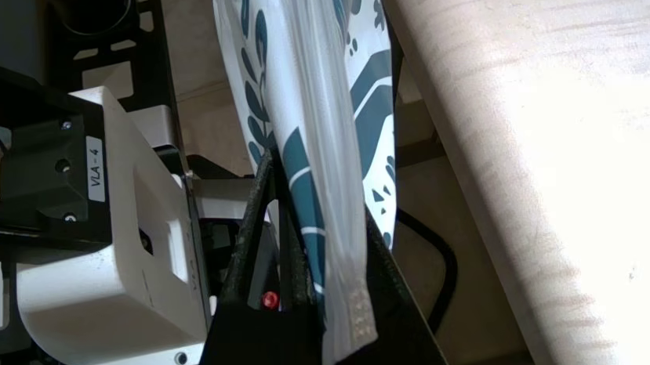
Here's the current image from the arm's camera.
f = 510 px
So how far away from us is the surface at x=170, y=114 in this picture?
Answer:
56.4 centimetres
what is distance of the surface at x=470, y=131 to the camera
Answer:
35.4 centimetres
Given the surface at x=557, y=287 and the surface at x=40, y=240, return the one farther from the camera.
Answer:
the surface at x=557, y=287
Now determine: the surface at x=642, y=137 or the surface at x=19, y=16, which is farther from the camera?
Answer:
the surface at x=19, y=16
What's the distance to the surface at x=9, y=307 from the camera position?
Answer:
45.1 centimetres
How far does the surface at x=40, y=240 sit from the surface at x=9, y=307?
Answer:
28.7 centimetres
